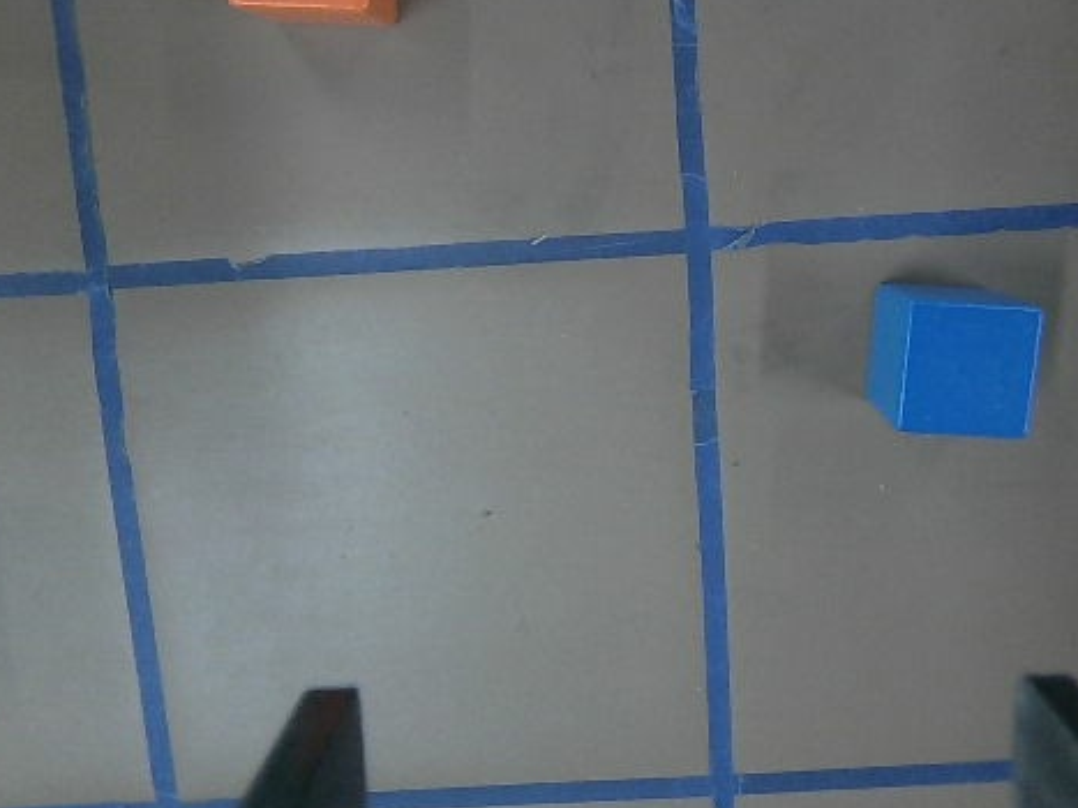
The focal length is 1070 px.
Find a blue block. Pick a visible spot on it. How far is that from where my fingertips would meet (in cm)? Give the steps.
Where the fingertips would meet: pixel (683, 712), depth ≈ 16.0 cm
Blue block: pixel (954, 352), depth ≈ 38.3 cm
Ahead = object depth - fingertip depth = 38.3 - 16.0 = 22.3 cm
Right of the fingertips ≈ 11.2 cm
Down from the fingertips ≈ -4.5 cm
Straight-line distance = sqrt(ahead^2 + right^2 + down^2) = sqrt(22.3^2 + 11.2^2 + (-4.5)^2) = 25.4 cm
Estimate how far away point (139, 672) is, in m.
0.461
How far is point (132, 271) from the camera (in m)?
0.435
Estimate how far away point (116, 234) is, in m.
0.432
